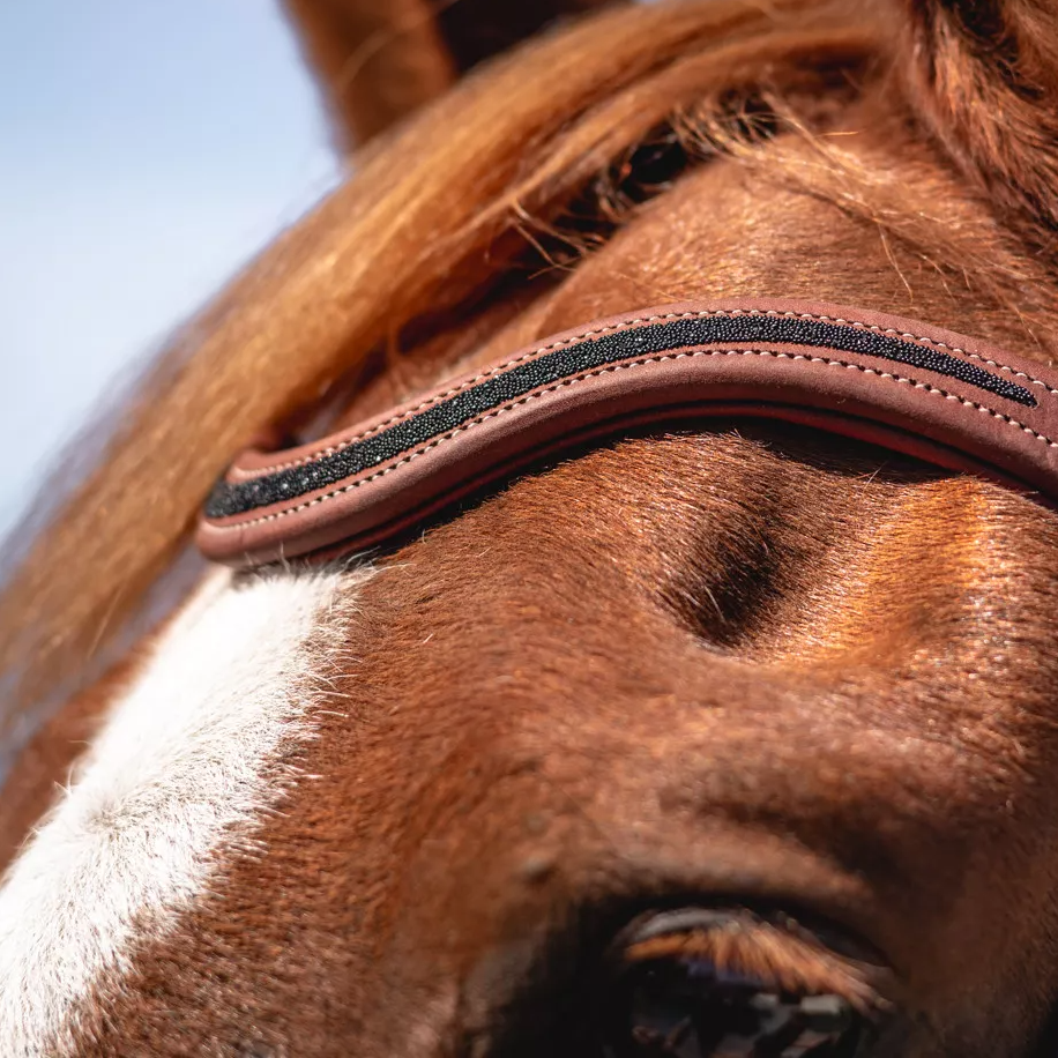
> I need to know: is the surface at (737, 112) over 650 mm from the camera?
Nope.
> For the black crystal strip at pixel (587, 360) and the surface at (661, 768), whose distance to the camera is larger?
Between the black crystal strip at pixel (587, 360) and the surface at (661, 768), the more distant from the lens is the black crystal strip at pixel (587, 360).
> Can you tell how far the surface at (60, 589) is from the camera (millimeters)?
From the viewpoint of this photo, the surface at (60, 589) is 422 mm away.
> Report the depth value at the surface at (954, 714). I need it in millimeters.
The photo places the surface at (954, 714) at a depth of 310 mm.
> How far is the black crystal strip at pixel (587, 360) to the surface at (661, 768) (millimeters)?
The estimated distance from the surface at (661, 768) to the black crystal strip at pixel (587, 360) is 77 mm.
